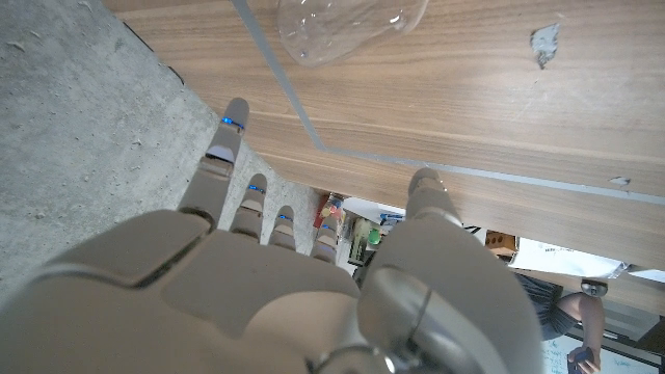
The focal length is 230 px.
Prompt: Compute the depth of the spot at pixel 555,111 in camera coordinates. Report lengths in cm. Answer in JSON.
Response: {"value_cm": 22.5}

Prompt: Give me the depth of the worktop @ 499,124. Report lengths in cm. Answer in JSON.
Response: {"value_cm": 26.2}

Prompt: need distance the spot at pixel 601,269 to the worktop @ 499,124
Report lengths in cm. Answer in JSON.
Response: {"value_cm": 67.9}

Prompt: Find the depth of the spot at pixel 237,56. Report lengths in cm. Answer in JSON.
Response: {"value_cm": 30.6}

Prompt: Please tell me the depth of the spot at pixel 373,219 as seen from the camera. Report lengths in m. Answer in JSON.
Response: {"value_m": 1.099}

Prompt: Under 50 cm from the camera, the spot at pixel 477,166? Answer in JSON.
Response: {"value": true}

